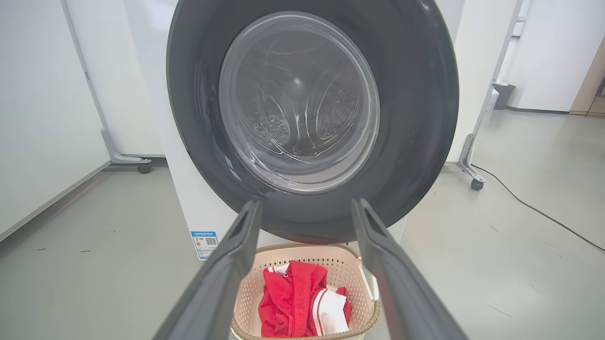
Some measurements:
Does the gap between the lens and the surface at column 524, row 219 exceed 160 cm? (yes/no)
No
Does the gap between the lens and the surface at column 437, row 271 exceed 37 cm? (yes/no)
Yes
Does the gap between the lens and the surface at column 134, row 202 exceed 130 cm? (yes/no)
No
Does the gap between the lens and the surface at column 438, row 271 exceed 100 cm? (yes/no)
No
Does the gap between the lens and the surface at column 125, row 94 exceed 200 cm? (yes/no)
No
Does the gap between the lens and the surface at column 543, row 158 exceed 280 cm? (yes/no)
No
